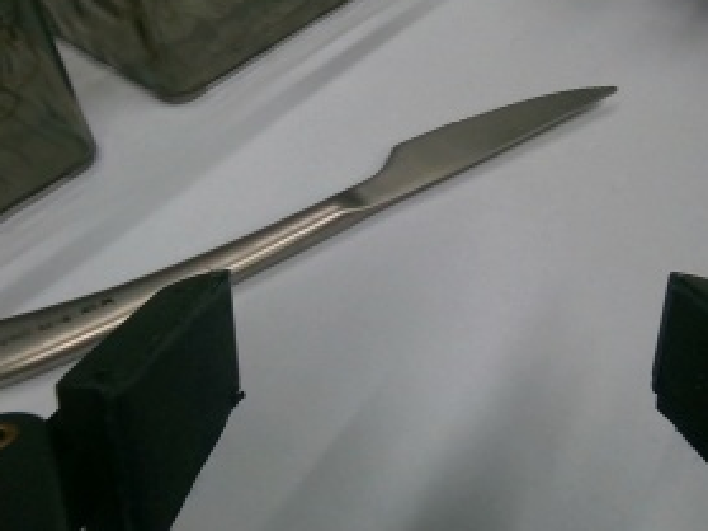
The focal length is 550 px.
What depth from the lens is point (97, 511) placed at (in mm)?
69

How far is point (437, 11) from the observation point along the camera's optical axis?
0.838 feet

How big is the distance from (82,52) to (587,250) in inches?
8.04

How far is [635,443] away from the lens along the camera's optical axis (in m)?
0.13

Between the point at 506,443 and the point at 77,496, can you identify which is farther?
the point at 506,443

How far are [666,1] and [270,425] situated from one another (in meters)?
0.29

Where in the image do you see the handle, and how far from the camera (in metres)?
(52,331), 0.146 metres

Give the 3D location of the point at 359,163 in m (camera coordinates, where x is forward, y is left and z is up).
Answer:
(0.193, -0.002, 0.035)

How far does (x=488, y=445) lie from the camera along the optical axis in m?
0.13

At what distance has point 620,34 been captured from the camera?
25.1cm

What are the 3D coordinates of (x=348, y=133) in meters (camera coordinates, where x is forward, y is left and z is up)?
(0.202, 0.001, 0.048)

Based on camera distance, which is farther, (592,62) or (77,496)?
(592,62)

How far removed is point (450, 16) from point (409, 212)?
0.13 metres

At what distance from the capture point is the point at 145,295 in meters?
0.15

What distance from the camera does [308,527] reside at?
123mm

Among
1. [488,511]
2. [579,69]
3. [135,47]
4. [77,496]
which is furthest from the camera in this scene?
[579,69]

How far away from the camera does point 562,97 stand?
207mm

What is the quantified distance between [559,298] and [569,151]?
0.225 ft
